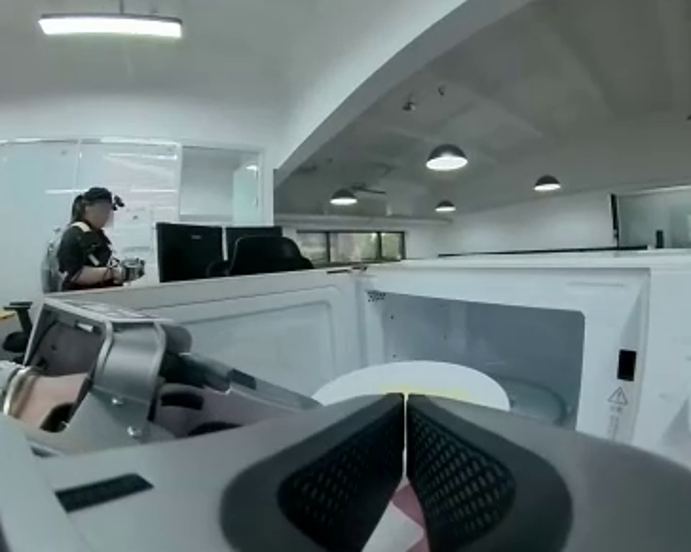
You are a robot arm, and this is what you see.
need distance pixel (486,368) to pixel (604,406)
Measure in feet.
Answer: 1.1 feet
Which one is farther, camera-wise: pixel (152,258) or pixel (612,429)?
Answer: Pixel (152,258)
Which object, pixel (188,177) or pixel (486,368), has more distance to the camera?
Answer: Pixel (188,177)
